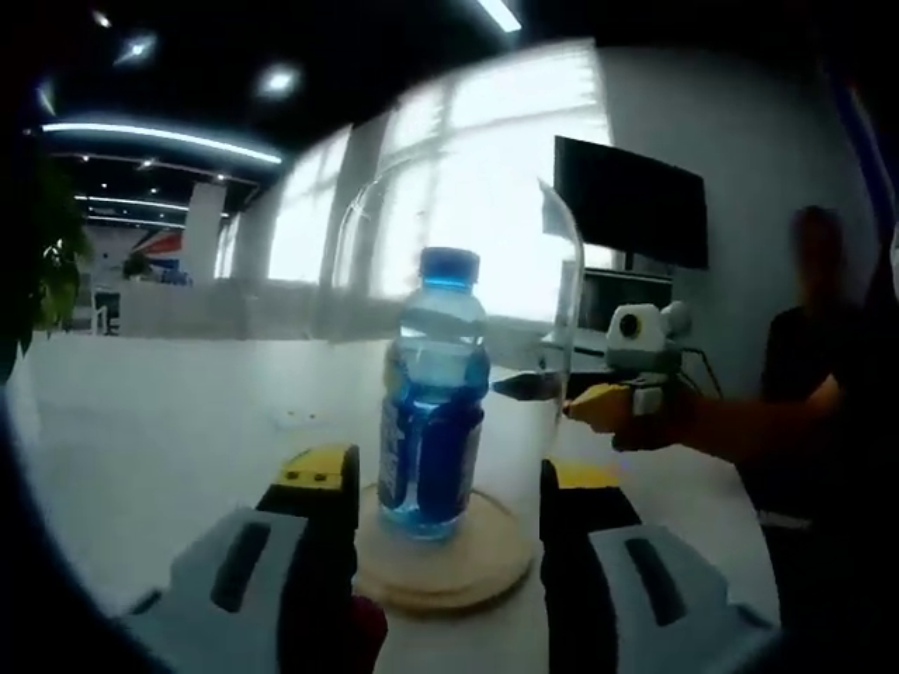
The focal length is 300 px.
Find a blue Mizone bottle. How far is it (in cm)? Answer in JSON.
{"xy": [438, 364], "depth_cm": 16.5}
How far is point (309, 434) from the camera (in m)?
0.34
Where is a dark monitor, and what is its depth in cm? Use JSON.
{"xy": [638, 204], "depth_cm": 82.6}
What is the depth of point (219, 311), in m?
0.75
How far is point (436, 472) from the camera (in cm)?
16.8
